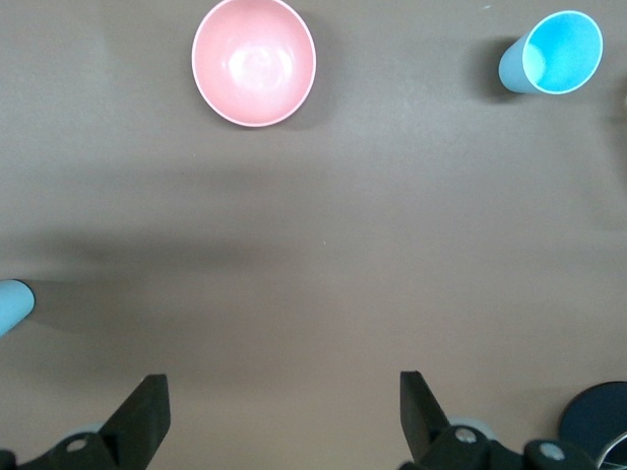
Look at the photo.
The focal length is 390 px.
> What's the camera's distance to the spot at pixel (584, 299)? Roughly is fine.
53 cm.
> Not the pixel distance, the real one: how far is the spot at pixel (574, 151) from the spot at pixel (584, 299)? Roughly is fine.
20 cm.
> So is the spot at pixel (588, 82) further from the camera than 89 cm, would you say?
Nope.
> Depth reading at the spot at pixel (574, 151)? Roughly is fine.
48 cm.
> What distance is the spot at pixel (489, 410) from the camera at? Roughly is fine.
57 cm.
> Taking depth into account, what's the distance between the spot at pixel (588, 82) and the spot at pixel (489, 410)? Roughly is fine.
46 cm.
